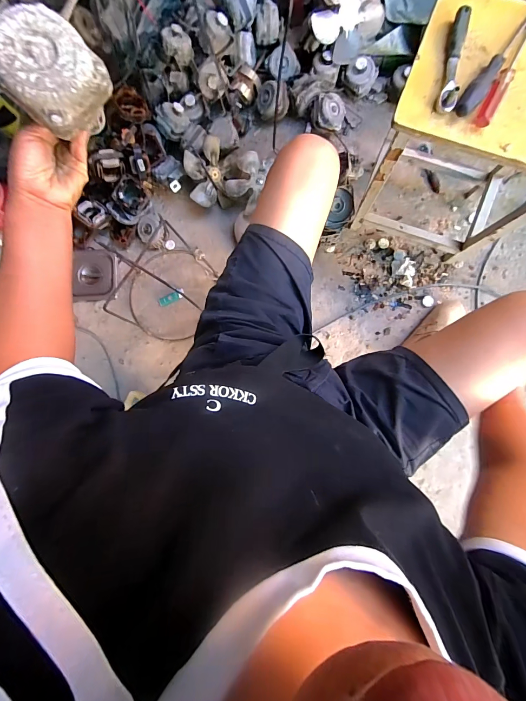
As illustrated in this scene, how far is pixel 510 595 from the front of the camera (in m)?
0.206

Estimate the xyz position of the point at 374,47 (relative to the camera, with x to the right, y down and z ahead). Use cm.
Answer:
(30.4, -83.0, 85.4)

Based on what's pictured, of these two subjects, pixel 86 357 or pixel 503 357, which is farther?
pixel 86 357

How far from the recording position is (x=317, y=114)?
874 mm

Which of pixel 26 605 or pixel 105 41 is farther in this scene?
pixel 105 41

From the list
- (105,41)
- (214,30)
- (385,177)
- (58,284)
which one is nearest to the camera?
(58,284)

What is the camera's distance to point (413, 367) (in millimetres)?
459

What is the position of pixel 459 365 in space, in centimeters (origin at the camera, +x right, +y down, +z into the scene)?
(30.0, 2.3, 47.7)

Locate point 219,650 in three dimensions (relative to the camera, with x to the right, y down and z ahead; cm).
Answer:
(-1.5, 10.8, 11.2)

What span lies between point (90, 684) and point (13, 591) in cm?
3.7

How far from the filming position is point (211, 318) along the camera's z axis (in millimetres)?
509

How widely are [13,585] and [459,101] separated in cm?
68.2

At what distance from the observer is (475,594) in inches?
7.68

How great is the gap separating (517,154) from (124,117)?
87.9 centimetres

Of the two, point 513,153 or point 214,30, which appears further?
point 214,30

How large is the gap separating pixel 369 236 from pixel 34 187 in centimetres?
81.3

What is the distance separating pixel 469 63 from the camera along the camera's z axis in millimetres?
474

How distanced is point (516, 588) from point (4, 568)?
294 mm

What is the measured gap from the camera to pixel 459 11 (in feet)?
1.531

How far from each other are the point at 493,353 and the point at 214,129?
919mm

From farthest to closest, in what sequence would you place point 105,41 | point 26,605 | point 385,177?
point 105,41, point 385,177, point 26,605

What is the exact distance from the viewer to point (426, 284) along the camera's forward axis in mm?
900

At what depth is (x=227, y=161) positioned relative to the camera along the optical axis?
90.9cm
